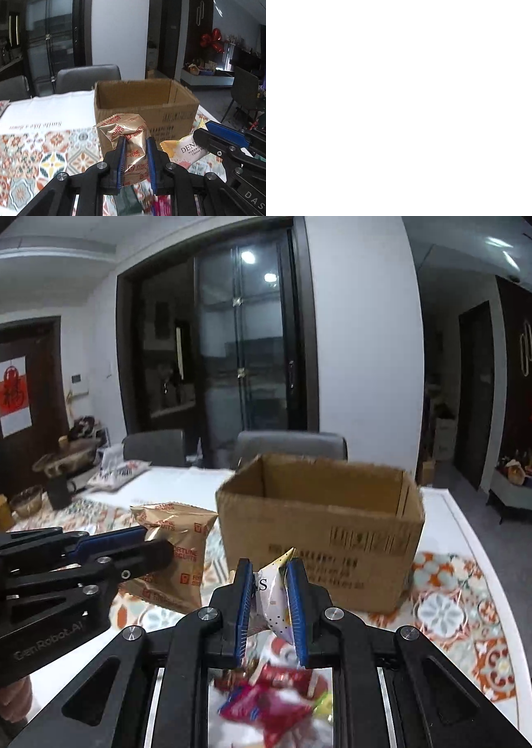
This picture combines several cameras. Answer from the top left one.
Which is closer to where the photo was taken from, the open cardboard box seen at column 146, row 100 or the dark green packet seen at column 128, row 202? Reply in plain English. The closer one is the dark green packet.
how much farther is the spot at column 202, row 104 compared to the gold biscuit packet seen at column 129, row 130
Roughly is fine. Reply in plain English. The gap is 1.9 metres.
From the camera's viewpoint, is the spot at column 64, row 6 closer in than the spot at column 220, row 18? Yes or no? Yes
